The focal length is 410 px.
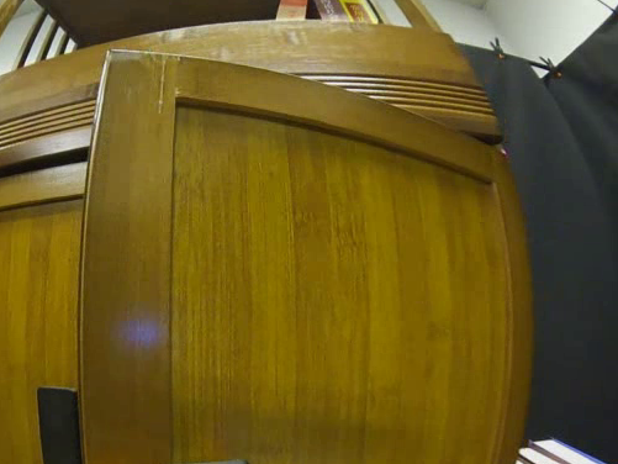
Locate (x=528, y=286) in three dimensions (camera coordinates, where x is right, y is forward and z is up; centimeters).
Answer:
(16.6, 26.0, -3.3)

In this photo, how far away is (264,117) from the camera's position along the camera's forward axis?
20.0cm

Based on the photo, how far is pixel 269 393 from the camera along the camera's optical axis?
16.3 cm

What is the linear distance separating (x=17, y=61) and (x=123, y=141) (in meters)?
0.554

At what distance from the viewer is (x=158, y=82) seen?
0.177m

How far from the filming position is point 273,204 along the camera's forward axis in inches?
7.44

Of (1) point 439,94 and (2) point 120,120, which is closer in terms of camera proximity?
(2) point 120,120

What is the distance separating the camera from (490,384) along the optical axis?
229 mm

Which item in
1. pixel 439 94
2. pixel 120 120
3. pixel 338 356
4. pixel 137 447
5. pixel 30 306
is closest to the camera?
pixel 137 447

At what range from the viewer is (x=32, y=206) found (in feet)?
0.839

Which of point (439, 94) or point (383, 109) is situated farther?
point (439, 94)

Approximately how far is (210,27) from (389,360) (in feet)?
1.128

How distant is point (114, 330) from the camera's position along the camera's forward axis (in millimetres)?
134

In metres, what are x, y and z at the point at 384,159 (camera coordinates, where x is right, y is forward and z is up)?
(0.046, 0.229, 0.049)

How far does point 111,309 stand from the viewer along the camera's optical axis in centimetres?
13.6

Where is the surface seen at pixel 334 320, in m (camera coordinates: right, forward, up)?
(0.014, 0.188, -0.048)

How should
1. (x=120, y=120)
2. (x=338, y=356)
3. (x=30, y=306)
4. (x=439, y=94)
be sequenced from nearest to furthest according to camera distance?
(x=120, y=120) < (x=338, y=356) < (x=30, y=306) < (x=439, y=94)

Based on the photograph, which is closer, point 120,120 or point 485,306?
point 120,120

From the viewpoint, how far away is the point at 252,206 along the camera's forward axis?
0.602ft

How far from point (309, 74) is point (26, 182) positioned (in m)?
0.249

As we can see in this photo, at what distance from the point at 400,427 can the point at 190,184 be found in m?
0.181

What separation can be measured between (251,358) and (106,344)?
64 millimetres

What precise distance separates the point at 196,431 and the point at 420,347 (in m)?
0.131
